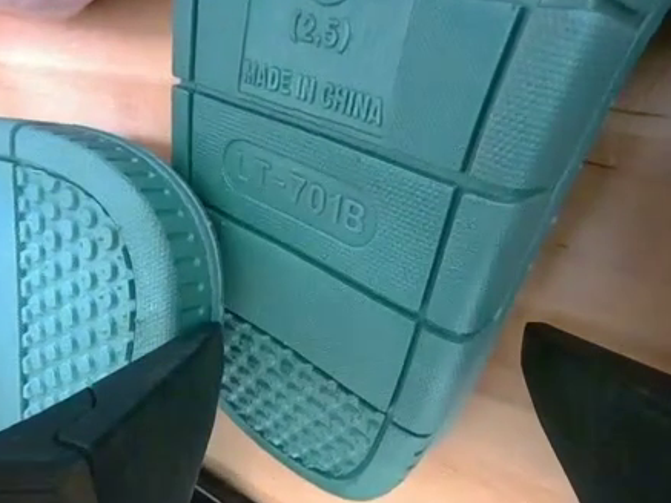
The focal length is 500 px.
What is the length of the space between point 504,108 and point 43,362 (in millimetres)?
112

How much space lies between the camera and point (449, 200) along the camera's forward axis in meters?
0.080

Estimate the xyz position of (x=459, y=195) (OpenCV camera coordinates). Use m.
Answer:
(0.020, -0.009, 0.079)

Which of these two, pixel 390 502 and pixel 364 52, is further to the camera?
pixel 390 502

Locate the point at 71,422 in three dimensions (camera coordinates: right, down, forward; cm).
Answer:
(-3.3, 2.2, 6.3)

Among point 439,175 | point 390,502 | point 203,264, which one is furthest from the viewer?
point 390,502

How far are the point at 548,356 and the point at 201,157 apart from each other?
84 mm

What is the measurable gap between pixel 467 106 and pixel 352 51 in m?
0.022

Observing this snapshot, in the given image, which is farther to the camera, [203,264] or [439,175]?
[203,264]

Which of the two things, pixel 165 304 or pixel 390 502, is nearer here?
pixel 165 304

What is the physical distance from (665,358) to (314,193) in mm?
84

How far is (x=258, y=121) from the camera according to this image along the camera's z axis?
0.099m

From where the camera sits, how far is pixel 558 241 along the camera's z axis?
117 millimetres

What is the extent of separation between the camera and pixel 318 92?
0.089 meters

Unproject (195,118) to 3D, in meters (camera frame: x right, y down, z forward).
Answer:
(-0.030, -0.029, 0.110)

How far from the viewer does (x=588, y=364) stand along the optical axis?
0.085 meters

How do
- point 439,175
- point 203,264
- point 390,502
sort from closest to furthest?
point 439,175, point 203,264, point 390,502

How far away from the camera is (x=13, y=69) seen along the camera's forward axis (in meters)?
0.243

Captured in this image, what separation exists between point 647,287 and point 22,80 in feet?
0.883

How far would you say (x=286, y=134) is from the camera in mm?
96

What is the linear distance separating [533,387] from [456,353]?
2.8cm

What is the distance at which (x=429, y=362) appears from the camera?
91mm

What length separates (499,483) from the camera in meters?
0.127
